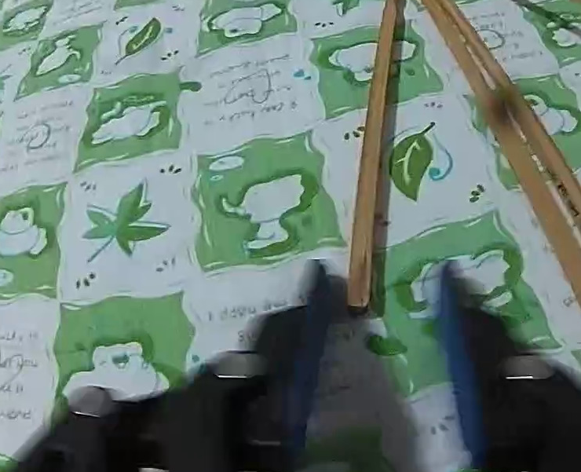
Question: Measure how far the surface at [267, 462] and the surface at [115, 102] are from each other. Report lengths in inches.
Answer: 6.0 inches.

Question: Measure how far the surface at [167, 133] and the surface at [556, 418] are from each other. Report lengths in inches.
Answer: 5.8 inches.

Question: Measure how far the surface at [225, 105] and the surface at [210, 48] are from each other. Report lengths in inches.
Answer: 1.4 inches.

